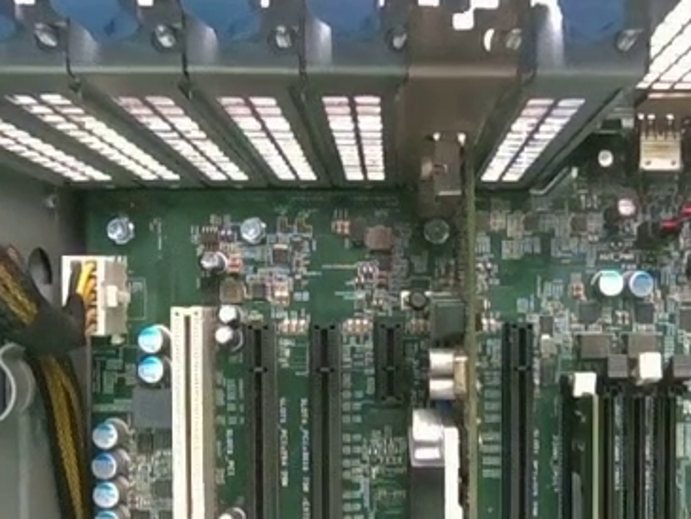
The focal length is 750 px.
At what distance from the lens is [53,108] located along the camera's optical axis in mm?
163

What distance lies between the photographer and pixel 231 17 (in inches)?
5.16

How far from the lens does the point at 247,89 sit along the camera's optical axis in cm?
14.8

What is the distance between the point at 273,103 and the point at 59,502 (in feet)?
0.497

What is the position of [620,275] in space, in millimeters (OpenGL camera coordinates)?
(87, -5, -229)

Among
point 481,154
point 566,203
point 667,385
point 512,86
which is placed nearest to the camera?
point 512,86

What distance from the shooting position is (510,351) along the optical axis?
0.762ft

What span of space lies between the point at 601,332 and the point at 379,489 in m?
0.089

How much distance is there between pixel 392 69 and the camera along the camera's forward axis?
13.7 centimetres

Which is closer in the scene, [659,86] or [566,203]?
[659,86]

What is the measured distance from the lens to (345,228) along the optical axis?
245 mm

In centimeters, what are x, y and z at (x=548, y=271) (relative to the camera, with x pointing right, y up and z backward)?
(6.6, -0.4, -23.9)

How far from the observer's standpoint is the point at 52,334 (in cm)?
18.7

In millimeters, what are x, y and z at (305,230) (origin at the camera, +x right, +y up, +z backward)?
(-12, 9, -246)

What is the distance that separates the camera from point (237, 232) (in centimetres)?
24.8

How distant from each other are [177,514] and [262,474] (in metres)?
0.028

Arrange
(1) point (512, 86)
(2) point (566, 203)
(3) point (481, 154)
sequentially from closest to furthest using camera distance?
1. (1) point (512, 86)
2. (3) point (481, 154)
3. (2) point (566, 203)

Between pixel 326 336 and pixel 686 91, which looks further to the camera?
pixel 326 336

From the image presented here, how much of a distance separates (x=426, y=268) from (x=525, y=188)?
0.041 m

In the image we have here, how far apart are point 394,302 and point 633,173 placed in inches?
3.38

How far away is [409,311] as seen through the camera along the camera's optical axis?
0.241 metres

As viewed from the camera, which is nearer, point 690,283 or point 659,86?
point 659,86
